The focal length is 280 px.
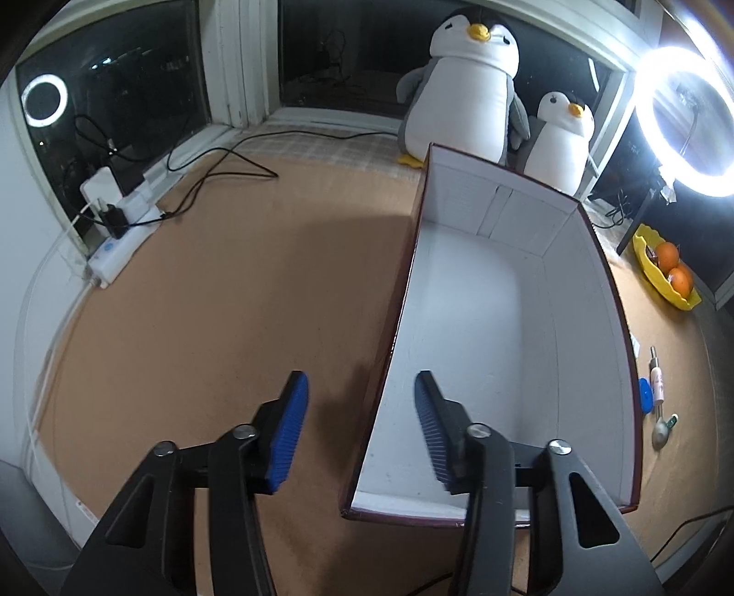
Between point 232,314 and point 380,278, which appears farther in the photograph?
point 380,278

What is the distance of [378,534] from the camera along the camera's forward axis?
152 mm

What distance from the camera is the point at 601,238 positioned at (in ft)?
1.26

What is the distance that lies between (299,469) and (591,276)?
30.3cm

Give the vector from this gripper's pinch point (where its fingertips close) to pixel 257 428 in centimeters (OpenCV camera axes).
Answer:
(-3.3, 0.4, -5.3)

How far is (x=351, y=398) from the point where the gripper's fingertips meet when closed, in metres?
0.09

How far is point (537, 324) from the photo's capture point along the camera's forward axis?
260mm

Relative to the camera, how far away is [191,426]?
181 mm

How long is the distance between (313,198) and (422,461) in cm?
31.4

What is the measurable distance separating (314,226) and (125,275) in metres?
0.25

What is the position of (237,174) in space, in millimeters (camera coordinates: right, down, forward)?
(-181, -190, 351)

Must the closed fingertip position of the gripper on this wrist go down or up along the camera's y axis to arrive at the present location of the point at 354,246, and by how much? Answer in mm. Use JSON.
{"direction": "up", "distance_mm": 97}

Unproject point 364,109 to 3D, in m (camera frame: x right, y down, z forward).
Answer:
(0.005, -0.398, 0.476)

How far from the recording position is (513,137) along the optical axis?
0.36 meters

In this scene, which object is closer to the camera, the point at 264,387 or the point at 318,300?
the point at 264,387

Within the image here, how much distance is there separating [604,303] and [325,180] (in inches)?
14.25

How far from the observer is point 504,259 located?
307mm

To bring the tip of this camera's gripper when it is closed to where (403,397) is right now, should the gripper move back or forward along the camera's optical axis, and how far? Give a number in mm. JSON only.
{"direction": "forward", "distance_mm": 81}

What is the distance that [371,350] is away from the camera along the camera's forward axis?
0.23m

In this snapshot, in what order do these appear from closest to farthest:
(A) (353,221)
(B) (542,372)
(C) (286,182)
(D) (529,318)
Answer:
1. (B) (542,372)
2. (D) (529,318)
3. (A) (353,221)
4. (C) (286,182)

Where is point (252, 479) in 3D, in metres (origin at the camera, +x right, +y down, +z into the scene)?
(-0.029, 0.047, 0.061)

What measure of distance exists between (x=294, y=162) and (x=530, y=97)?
428 millimetres

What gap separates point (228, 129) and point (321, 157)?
0.839 feet

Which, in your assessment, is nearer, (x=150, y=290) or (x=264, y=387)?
(x=264, y=387)

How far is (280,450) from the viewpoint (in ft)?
0.24

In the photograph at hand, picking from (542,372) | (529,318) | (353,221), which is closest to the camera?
(542,372)

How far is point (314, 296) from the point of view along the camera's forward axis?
0.26 meters
